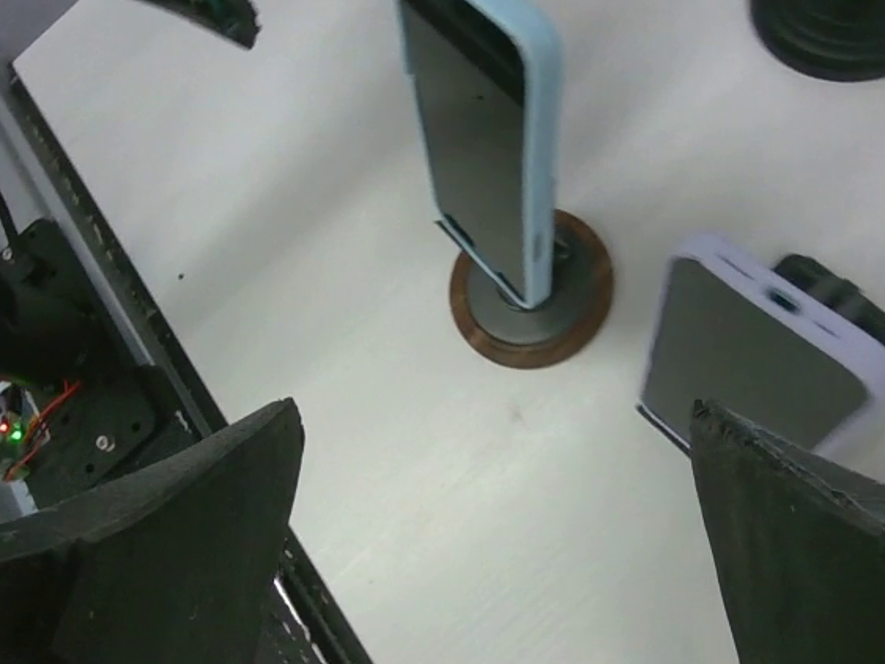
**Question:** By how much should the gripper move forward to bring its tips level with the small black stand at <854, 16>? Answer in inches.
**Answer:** 10.9

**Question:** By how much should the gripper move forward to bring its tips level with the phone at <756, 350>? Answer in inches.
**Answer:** 2.0

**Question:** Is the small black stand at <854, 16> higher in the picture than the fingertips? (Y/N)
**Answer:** Y

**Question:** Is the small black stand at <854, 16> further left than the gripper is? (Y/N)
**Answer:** N

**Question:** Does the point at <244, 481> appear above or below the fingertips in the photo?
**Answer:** below

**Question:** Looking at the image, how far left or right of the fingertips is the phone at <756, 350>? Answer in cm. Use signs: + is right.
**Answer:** +8.2

